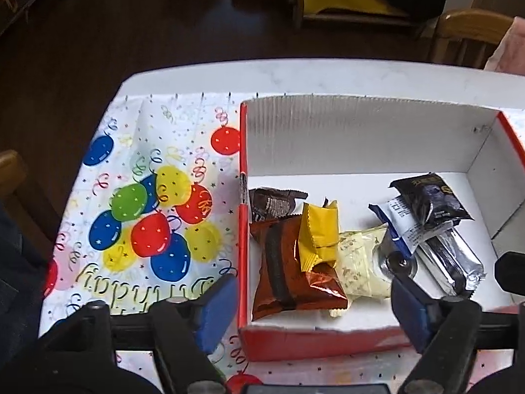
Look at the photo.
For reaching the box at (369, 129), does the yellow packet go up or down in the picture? up
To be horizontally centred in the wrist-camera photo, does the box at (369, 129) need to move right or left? left
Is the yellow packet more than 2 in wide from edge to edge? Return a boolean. false
